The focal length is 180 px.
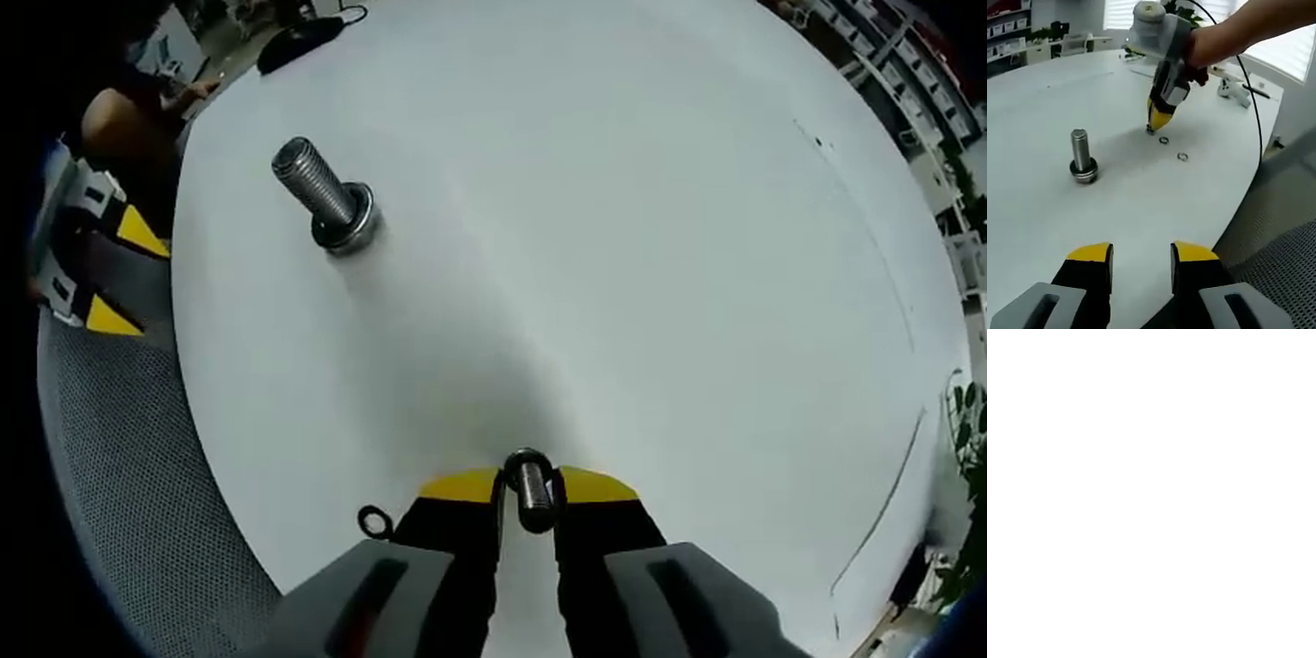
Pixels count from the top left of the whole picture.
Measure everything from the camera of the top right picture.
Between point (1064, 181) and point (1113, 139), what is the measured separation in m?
0.115

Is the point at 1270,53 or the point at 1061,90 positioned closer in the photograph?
the point at 1061,90

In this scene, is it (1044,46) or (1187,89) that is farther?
(1044,46)

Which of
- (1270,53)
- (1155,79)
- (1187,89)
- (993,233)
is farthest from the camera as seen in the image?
(1270,53)

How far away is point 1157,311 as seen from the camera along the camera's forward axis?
12.4 cm

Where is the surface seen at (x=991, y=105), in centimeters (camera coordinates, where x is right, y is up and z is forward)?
(-48.8, 18.5, 37.2)

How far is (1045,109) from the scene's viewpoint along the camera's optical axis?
362mm

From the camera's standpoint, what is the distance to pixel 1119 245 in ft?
0.558

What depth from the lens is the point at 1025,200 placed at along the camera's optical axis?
0.186 metres

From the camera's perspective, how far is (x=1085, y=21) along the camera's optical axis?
3.463m

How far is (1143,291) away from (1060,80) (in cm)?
65.8

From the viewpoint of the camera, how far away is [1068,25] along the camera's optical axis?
9.637 ft

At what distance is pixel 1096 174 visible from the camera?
0.236 metres

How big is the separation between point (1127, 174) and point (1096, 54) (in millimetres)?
1116

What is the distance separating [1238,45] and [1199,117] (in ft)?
0.752

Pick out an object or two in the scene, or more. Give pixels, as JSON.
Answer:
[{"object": "chair", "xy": [1308, 238]}]

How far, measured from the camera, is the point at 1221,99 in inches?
21.90

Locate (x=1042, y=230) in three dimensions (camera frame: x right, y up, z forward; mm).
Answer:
(-118, -74, 163)
